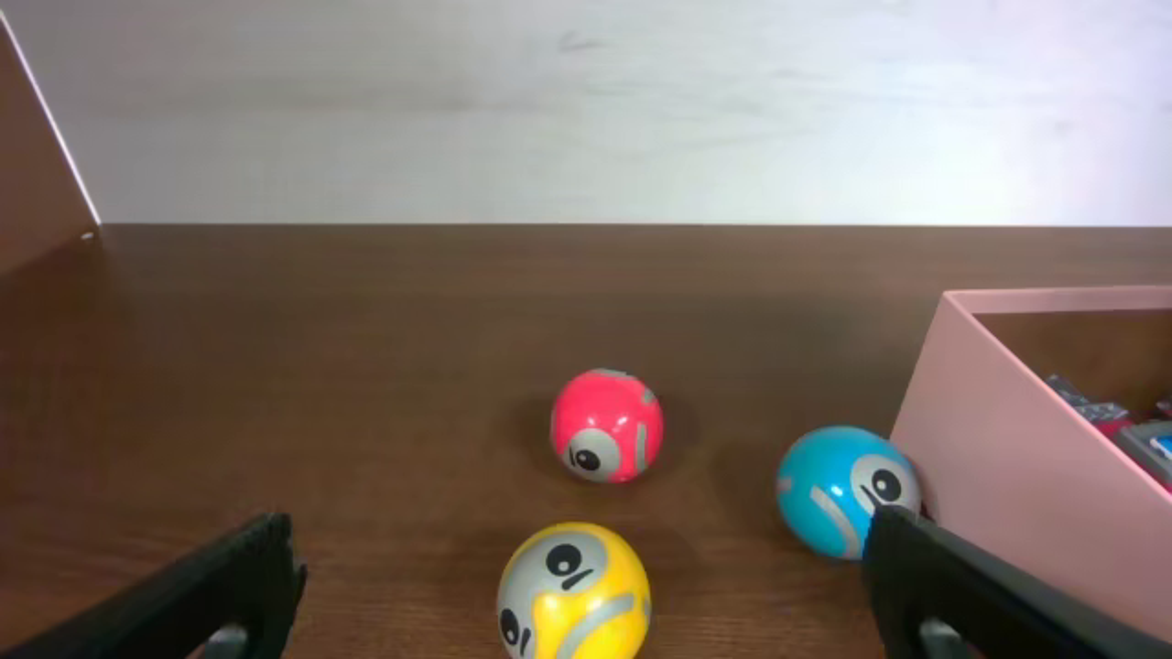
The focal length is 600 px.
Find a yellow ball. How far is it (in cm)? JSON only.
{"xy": [575, 592], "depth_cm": 20.2}
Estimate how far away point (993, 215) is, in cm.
59.6
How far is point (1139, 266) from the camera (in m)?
0.523
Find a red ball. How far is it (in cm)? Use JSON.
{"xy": [608, 414], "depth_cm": 29.1}
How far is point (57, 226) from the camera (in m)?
0.593
